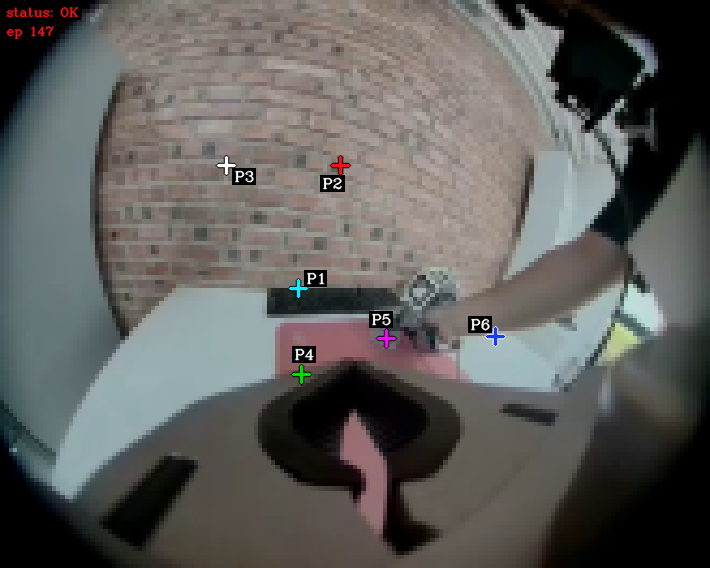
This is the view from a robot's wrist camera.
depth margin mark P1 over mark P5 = 106 mm
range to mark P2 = 438 mm
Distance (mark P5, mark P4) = 349 mm
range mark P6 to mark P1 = 733 mm
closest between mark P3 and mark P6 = mark P3
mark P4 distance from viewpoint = 88 mm
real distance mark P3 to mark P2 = 320 mm
